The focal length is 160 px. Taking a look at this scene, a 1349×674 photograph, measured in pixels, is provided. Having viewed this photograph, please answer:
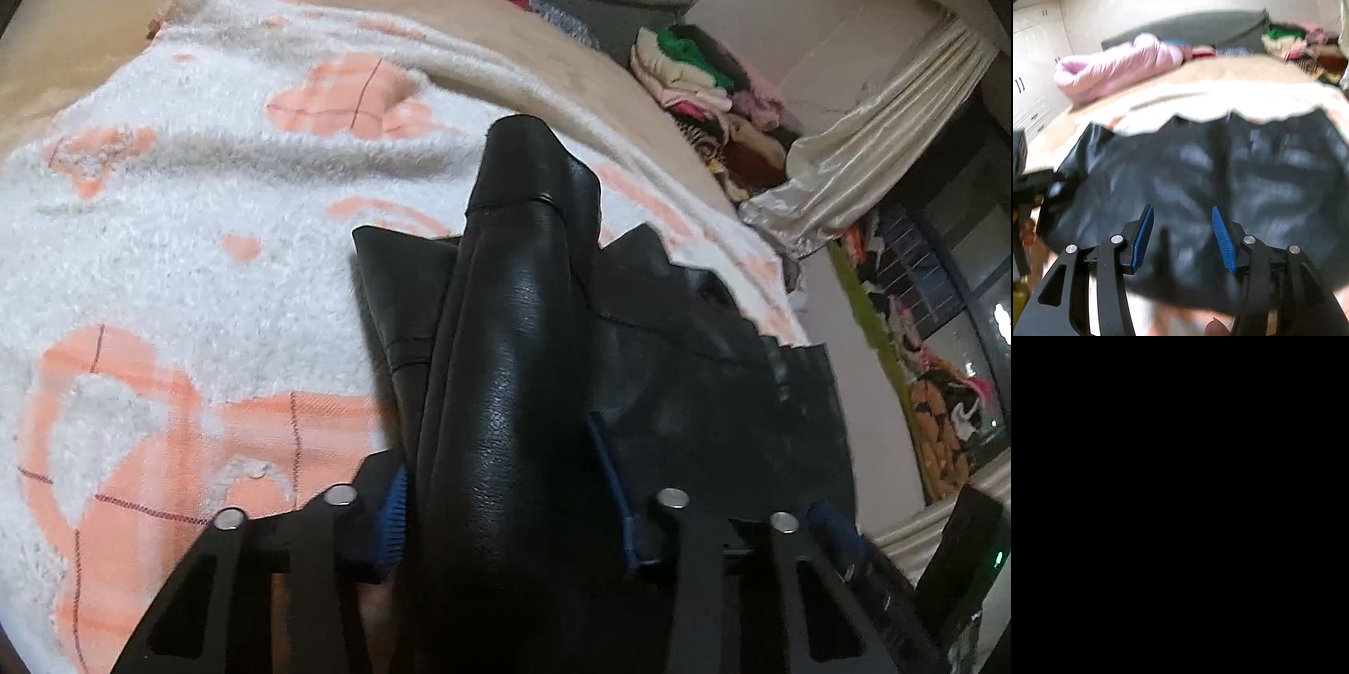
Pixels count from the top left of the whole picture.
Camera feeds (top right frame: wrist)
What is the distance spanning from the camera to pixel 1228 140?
0.651ft

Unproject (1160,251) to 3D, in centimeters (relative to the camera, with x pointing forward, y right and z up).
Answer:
(11.6, -1.7, -6.8)

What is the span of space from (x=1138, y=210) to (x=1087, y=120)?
474 millimetres

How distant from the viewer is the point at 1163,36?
1413 millimetres

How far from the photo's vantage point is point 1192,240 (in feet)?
0.389

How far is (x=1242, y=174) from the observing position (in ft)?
0.531

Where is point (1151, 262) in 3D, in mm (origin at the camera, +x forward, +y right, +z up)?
(111, -24, -76)

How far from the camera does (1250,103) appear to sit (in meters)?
0.353

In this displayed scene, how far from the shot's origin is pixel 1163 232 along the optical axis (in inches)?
5.05

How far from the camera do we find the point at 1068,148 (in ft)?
1.299

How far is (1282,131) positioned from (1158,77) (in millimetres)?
897

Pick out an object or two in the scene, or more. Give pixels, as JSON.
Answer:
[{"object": "grey headboard", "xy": [1197, 28]}]

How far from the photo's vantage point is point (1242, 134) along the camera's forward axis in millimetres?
198

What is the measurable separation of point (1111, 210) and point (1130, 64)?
0.913 metres

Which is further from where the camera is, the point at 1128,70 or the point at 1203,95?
the point at 1128,70

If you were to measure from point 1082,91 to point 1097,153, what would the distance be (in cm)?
88.7

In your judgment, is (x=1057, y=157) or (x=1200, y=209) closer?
(x=1200, y=209)

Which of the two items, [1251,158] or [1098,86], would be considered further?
[1098,86]
